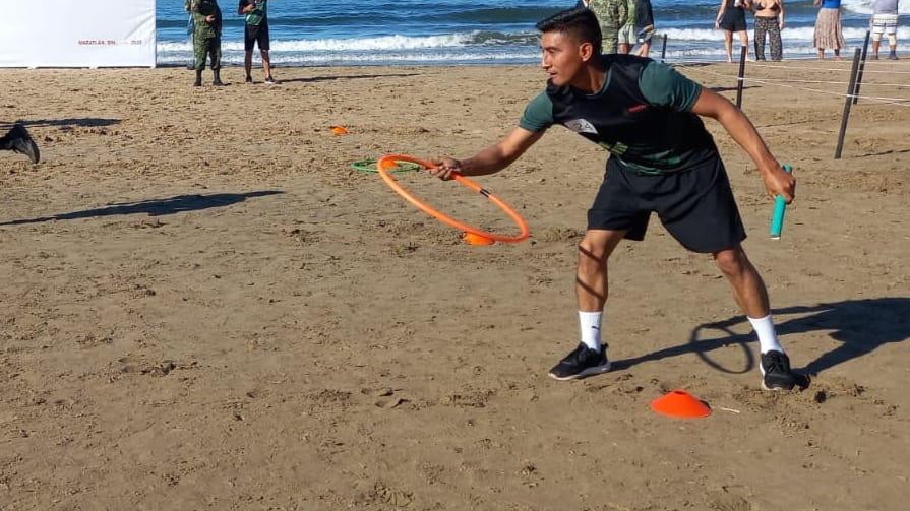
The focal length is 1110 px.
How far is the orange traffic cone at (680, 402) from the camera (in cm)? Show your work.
Edge pixels: (650, 405), (711, 410)
Actual span ≈ 26.3 cm
Span in pixels = √((711 − 650)² + (410 − 405)²) = 61 px
Distance = focal length × actual span ÷ span in pixels = 1110 × 26.3 ÷ 61 = 478.6 cm
